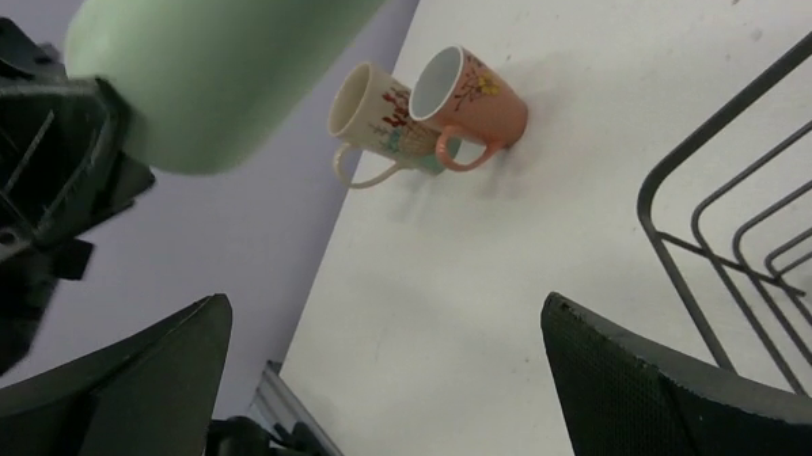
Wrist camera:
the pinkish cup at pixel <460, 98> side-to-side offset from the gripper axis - right by 2.6 inches
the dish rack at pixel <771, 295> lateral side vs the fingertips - right
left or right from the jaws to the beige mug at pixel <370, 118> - left
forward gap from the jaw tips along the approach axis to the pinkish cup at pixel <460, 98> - 12.7 inches
